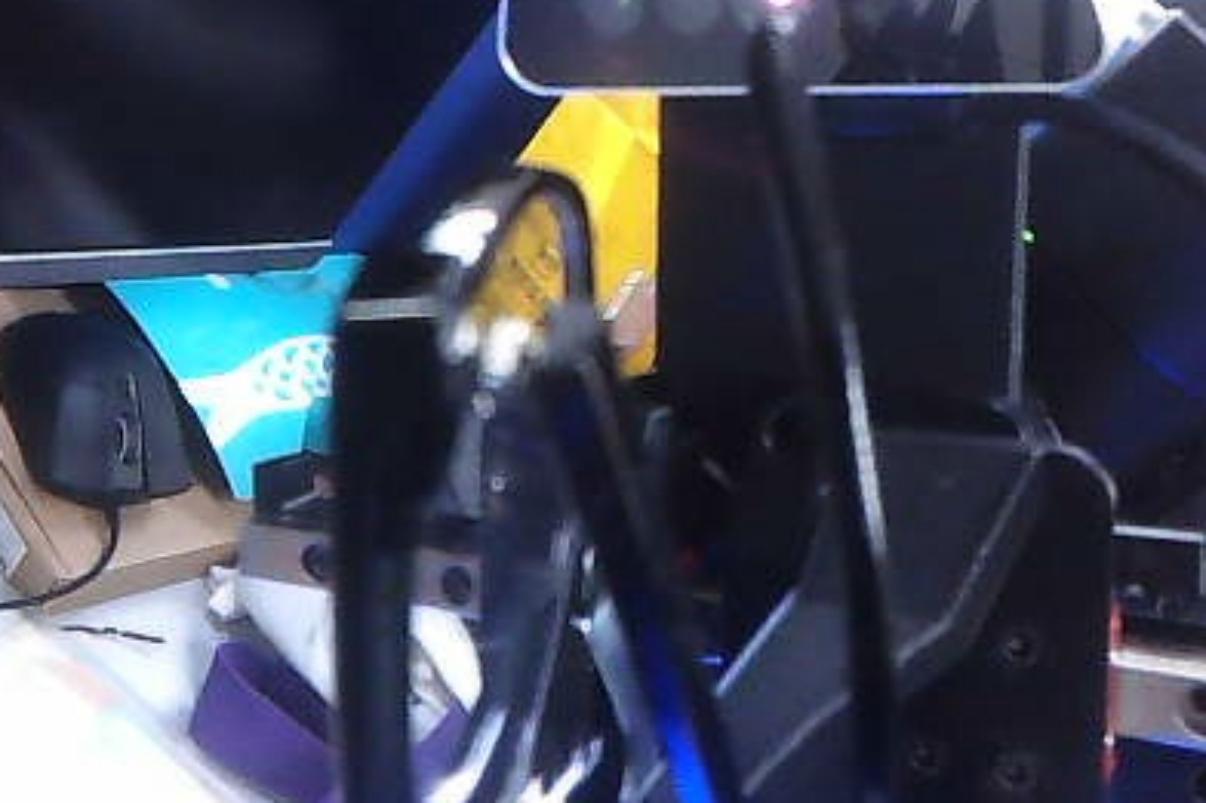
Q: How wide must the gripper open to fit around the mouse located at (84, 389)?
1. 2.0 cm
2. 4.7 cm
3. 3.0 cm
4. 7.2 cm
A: 4
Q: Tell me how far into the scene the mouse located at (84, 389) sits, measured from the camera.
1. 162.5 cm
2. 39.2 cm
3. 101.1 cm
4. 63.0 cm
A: 4
